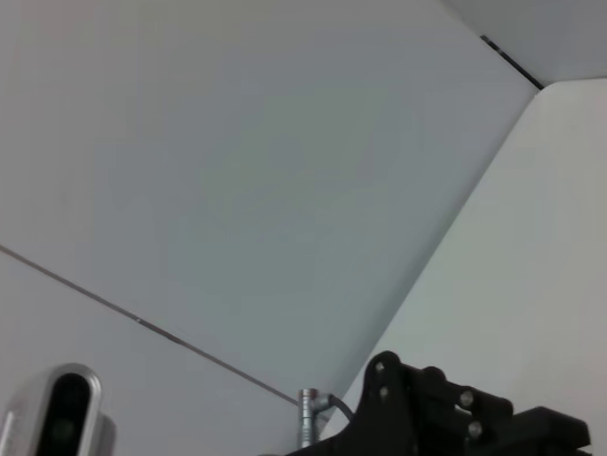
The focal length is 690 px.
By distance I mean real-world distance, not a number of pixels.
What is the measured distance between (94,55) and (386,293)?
351mm

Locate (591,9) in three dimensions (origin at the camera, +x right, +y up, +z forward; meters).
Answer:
(0.230, 0.175, 0.555)

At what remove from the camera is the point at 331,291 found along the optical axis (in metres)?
0.674

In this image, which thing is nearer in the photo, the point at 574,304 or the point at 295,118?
the point at 574,304

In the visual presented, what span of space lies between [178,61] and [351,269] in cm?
25.4

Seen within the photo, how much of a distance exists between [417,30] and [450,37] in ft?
0.127

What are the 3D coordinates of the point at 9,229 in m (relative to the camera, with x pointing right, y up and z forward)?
(-0.226, -0.001, 0.547)

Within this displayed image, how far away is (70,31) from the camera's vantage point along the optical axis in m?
0.542

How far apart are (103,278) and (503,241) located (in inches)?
13.88

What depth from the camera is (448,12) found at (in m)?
0.673

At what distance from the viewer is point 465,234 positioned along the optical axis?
0.692 metres

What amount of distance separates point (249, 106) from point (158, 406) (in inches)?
10.84

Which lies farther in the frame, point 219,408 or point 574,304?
point 219,408

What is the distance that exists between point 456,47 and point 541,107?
0.109 m

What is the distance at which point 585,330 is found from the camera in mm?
494

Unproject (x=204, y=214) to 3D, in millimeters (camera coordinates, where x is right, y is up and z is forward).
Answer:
(-86, 12, 608)

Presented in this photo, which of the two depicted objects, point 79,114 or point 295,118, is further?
point 295,118

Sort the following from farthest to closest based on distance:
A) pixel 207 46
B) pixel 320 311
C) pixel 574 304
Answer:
pixel 320 311 → pixel 207 46 → pixel 574 304

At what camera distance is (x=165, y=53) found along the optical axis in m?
0.573

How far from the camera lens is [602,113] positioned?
0.616 metres

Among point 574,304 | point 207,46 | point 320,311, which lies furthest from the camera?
point 320,311

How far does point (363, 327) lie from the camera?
696mm

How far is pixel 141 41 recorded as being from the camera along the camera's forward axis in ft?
1.849
